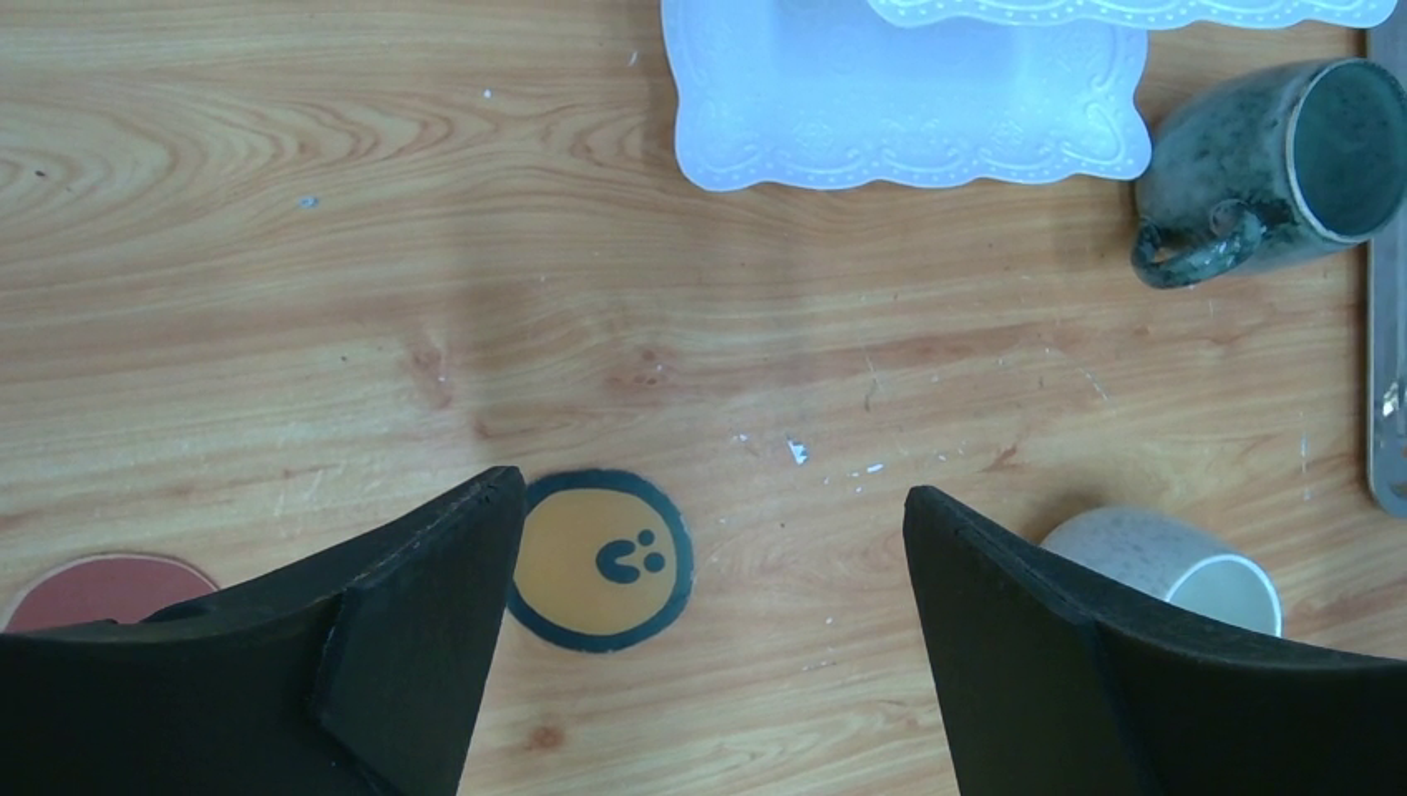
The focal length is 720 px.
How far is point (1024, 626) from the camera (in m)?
0.09
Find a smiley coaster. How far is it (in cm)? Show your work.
Location: (603, 576)
Endpoints: (590, 650), (621, 471)
Size in pixels = √((621 − 590)² + (650 − 471)²) = 182 px
Real size ≈ 8.2 cm
Depth = focal length × real size ÷ size in pixels = 720 × 8.2 ÷ 182 = 32.4 cm
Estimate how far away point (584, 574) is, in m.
0.32
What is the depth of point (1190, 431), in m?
0.41
